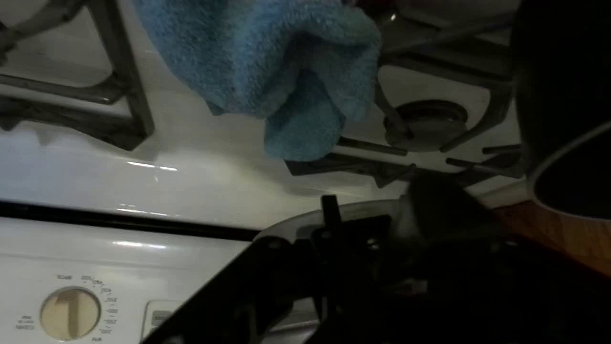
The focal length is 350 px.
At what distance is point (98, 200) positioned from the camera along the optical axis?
0.423 metres

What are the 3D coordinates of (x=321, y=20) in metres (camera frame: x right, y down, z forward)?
(0.006, -0.071, 0.162)

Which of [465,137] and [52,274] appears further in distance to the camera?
[52,274]

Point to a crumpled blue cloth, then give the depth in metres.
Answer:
(253, 62), 0.180 metres

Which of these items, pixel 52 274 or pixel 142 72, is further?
pixel 52 274

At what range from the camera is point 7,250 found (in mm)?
402

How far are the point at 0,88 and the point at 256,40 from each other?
0.890 feet

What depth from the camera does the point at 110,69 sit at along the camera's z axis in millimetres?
282

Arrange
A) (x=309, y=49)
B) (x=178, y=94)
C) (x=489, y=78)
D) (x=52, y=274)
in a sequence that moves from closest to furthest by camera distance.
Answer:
(x=309, y=49) → (x=489, y=78) → (x=178, y=94) → (x=52, y=274)

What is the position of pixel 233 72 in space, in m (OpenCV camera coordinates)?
(-0.040, -0.056, 0.193)

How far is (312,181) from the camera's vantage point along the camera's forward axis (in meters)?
0.475

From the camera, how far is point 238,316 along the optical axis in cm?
9.2

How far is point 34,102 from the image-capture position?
1.051 feet

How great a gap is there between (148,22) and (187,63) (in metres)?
0.027

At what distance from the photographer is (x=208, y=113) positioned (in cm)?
34.7

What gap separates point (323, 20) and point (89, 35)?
18.7 cm

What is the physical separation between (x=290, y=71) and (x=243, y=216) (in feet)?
1.013

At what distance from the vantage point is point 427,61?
243 mm
